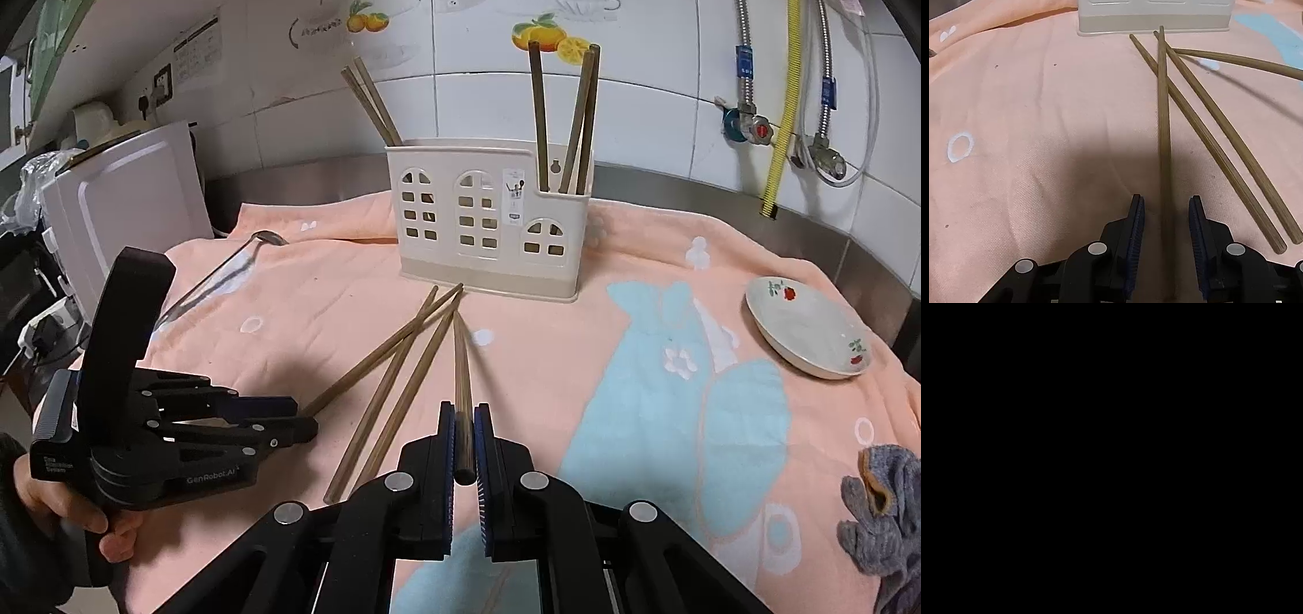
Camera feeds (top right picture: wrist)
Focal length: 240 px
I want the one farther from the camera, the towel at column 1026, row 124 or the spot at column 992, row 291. the towel at column 1026, row 124
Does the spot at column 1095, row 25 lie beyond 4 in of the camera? yes
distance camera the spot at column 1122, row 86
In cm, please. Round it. roughly 19 cm
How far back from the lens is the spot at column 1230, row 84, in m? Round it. roughly 0.19 m
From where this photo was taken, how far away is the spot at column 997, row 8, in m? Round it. roughly 0.25 m
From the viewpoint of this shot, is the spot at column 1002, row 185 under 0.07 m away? no
